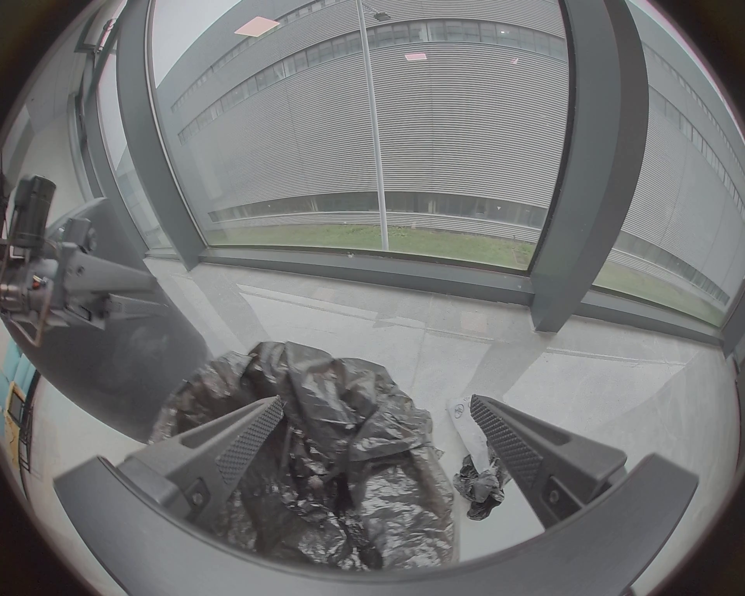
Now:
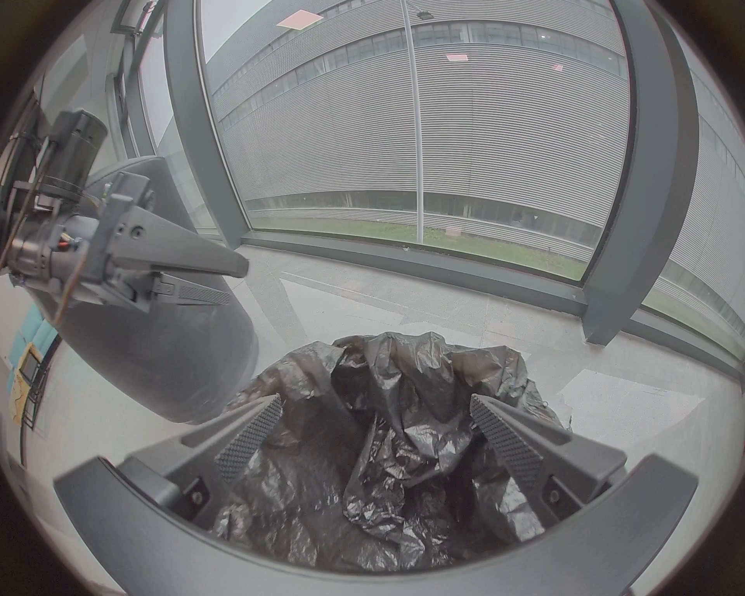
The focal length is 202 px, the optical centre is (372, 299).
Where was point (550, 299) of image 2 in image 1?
[494, 292]
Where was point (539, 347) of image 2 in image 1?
[483, 341]
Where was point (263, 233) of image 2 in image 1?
[219, 249]
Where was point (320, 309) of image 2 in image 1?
[271, 322]
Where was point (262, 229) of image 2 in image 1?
[218, 246]
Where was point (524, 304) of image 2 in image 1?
[469, 299]
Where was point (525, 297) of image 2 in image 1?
[470, 292]
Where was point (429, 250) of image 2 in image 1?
[374, 255]
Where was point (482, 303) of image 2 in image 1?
[426, 302]
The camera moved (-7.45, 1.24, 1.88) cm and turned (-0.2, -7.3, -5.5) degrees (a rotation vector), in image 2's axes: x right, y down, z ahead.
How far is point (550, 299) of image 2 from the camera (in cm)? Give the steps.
Same point in image 1: (494, 292)
Lens distortion: too large to triangulate
Depth by eye ≈ 39.5 cm
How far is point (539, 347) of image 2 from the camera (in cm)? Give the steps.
Same point in image 1: (483, 341)
Lens distortion: too large to triangulate
Depth by eye ≈ 34.5 cm
